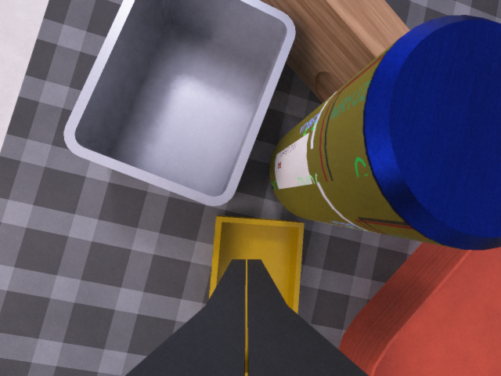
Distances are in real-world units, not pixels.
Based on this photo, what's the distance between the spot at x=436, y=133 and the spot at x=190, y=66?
153 mm
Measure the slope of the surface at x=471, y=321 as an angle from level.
0°
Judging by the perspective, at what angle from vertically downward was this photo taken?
9°
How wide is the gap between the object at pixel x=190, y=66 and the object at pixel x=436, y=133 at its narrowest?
18 mm
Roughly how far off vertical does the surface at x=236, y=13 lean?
0°
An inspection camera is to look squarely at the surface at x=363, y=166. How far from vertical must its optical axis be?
90°
